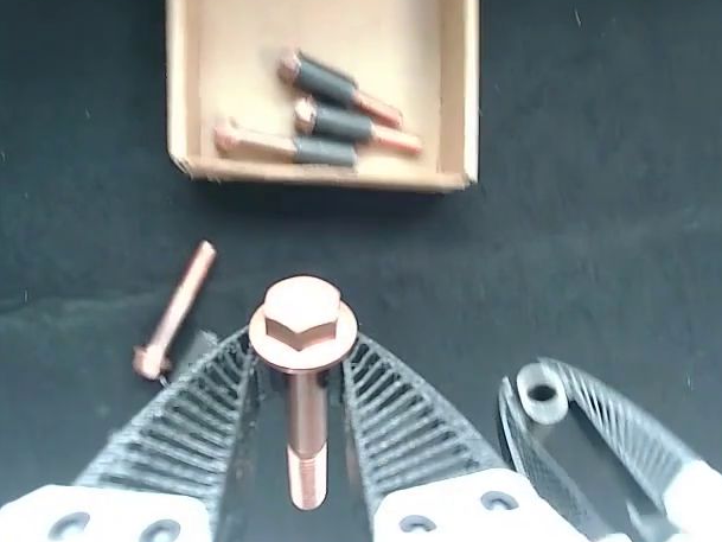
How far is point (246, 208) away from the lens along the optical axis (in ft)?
0.98

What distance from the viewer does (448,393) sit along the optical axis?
1.038ft

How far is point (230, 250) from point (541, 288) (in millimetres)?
185

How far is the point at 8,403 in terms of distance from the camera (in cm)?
27.4

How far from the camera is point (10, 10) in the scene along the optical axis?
0.28m

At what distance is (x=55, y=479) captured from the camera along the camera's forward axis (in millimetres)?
276

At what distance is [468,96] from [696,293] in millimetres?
203

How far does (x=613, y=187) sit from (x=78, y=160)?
31.4 cm

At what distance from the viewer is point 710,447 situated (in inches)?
13.63

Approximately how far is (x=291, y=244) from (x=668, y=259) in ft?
0.78

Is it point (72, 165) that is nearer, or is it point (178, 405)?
point (178, 405)

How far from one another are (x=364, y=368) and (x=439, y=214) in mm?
221

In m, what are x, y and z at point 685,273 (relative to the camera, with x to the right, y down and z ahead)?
(0.206, 0.001, 0.349)

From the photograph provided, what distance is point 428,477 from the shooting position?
0.09 m

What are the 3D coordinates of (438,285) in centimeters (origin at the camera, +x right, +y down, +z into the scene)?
(4.5, 0.8, 31.8)

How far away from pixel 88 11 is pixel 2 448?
23.4 centimetres

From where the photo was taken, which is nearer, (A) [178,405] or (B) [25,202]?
(A) [178,405]

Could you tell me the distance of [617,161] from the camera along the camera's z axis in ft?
1.13

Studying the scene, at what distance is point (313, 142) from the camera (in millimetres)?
289

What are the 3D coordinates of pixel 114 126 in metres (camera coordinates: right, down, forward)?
(-0.133, -0.078, 0.287)
